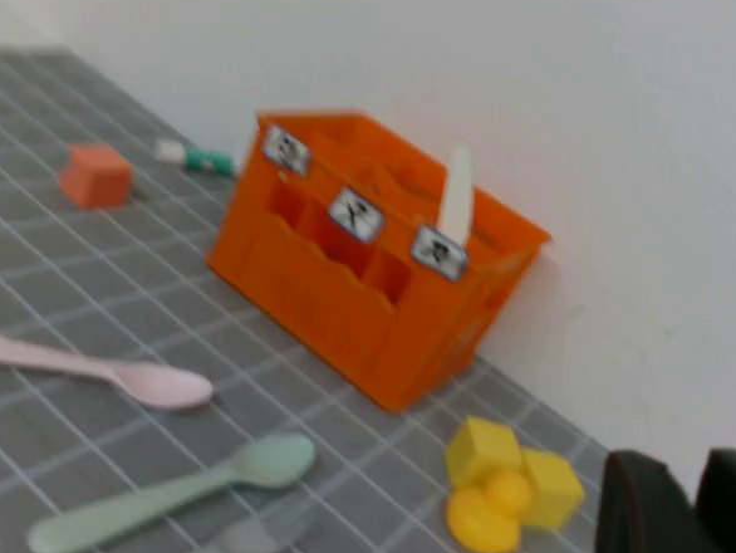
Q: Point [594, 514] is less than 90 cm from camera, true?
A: yep
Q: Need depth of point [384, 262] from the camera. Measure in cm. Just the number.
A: 50
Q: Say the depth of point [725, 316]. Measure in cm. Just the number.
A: 55
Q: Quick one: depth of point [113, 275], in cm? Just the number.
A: 53
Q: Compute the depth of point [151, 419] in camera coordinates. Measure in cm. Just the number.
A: 43
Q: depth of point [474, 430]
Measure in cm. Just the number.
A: 49
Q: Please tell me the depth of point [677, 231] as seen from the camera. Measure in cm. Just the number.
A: 55
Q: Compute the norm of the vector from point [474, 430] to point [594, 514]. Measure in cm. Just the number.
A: 12
